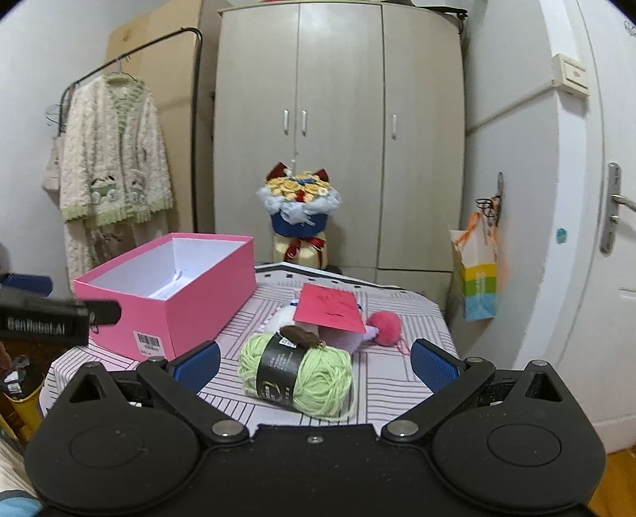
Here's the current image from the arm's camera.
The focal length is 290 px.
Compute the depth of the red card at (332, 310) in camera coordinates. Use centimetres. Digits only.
39.5
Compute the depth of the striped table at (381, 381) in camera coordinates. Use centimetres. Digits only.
36.0
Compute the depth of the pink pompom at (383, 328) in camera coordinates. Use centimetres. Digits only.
43.7
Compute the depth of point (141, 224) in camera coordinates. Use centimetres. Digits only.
123.0
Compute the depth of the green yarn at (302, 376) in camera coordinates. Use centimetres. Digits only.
28.2
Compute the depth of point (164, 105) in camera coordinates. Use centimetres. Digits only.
116.4
